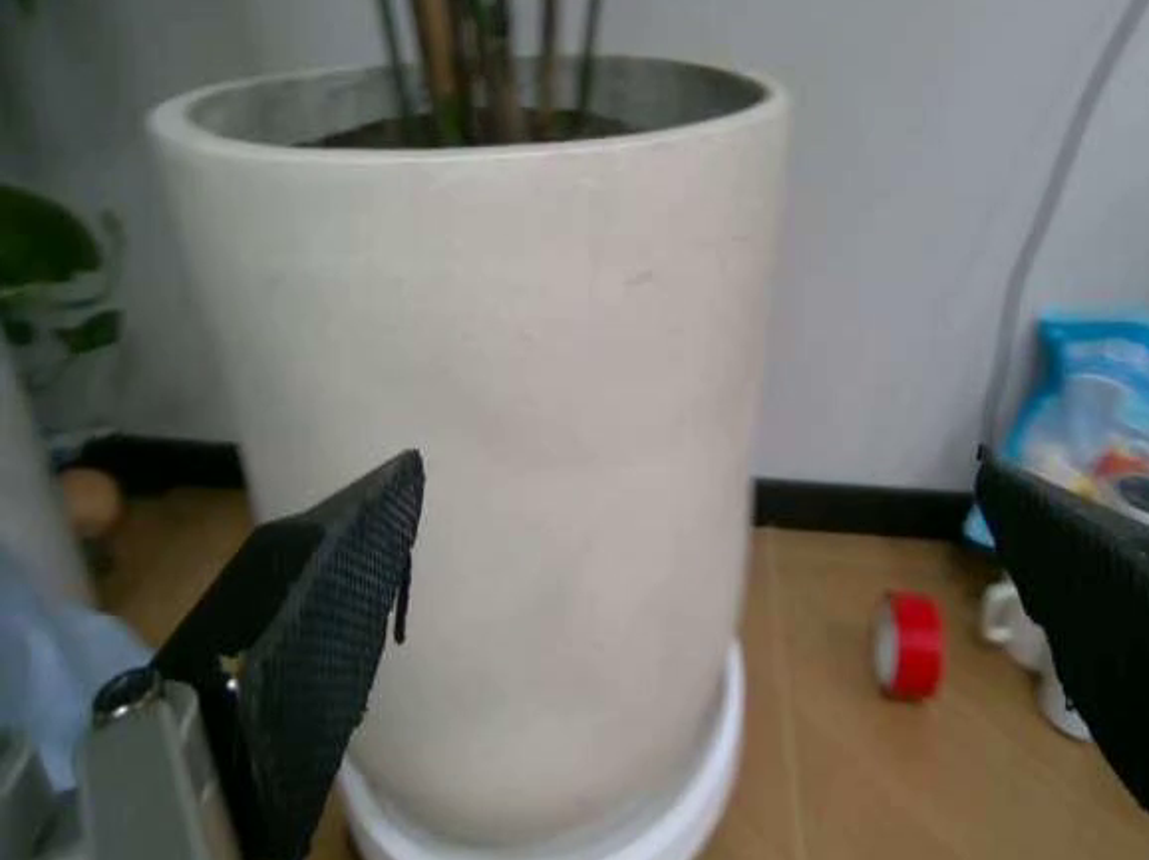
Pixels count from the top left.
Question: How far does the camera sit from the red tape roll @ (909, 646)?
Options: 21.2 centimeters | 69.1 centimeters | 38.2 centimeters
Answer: 69.1 centimeters

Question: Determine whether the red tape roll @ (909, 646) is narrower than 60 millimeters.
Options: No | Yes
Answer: No

